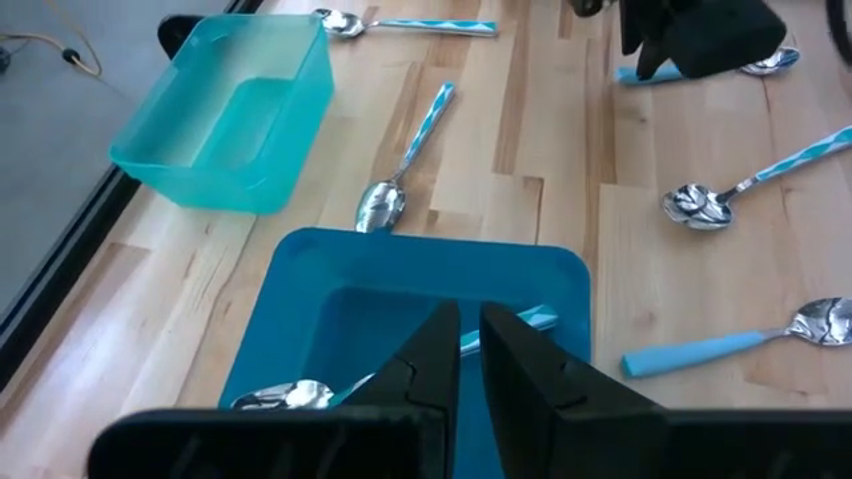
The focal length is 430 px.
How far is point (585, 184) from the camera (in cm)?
34.4
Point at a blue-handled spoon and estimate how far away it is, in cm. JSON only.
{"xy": [696, 206], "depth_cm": 30.7}
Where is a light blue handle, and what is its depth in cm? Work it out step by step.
Position in the image: (658, 359)
Edge pixels: (622, 367), (767, 338)
Size in the image = √((767 - 622)² + (367 - 338)²) = 148 px
Actual size ≈ 9.3 cm
Distance = focal length · actual size / size in the image = 430 · 9.3 / 148 = 27.0 cm
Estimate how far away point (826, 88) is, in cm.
36.9
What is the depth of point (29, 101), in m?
1.871
